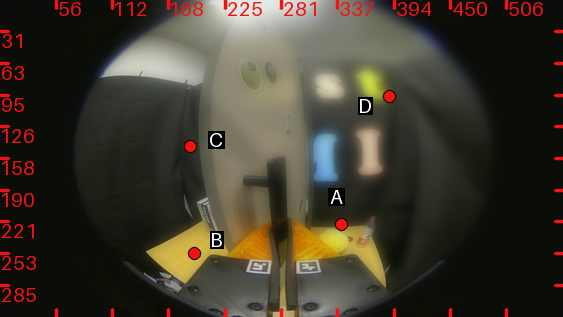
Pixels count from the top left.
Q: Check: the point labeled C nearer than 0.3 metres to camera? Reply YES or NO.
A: NO.
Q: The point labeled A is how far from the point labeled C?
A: About 1.190 metres apart.
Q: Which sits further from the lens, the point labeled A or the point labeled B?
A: I think the point labeled A.
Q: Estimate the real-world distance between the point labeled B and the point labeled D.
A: Roughly 1.405 metres.
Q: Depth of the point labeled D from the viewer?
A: Roughly 0.708 metres.
